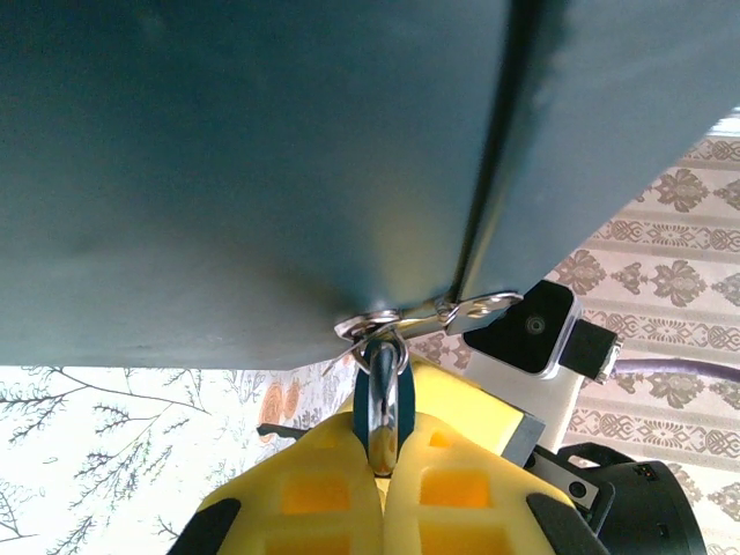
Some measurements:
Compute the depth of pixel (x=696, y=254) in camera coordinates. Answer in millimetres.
644mm
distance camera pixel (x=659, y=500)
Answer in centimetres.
20.8cm
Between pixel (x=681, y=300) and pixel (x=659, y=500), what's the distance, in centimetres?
53.0cm
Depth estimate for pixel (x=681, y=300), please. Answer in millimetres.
635mm
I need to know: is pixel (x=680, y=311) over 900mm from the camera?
No
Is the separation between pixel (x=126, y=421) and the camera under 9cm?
No
